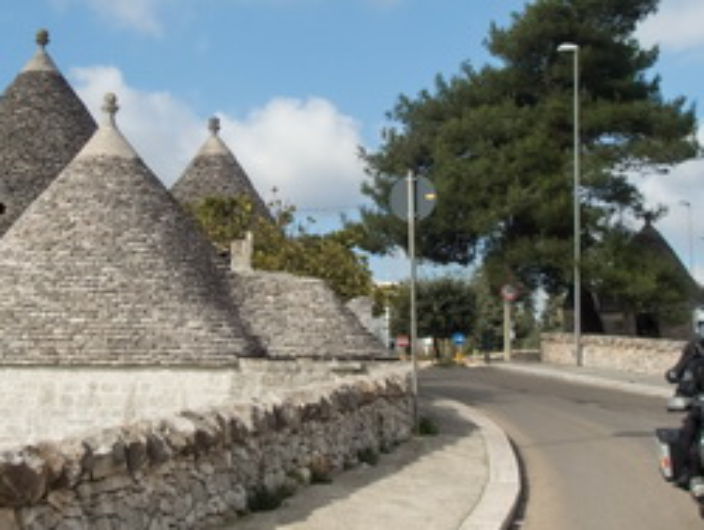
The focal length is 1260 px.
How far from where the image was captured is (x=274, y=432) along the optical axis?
1055 centimetres

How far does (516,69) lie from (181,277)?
33716mm

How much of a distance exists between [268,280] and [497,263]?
88.4 ft

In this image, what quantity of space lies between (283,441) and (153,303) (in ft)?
34.2

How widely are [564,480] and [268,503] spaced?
4.56m

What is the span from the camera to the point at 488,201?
163 ft

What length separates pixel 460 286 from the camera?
220 ft

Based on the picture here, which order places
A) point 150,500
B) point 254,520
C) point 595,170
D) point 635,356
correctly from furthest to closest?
point 595,170, point 635,356, point 254,520, point 150,500

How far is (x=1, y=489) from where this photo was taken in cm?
609

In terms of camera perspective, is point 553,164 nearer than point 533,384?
No

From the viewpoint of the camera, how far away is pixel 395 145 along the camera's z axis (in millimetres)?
56742

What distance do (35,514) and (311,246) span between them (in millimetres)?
23401

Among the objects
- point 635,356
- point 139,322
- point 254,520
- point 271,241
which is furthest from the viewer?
point 635,356

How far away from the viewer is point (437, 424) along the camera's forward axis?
19395 millimetres

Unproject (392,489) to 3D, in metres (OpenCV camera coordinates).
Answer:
(0.36, 2.00, 11.61)

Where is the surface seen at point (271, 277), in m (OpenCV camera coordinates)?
(-1.61, 0.24, 25.28)

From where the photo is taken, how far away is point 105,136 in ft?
77.1

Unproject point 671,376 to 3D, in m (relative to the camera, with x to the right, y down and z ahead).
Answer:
(2.42, 0.83, 9.75)

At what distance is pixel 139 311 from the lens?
2073cm

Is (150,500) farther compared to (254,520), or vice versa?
(254,520)

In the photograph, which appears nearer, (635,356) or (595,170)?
(635,356)

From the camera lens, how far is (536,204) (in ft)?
159

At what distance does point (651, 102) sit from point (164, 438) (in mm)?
44408
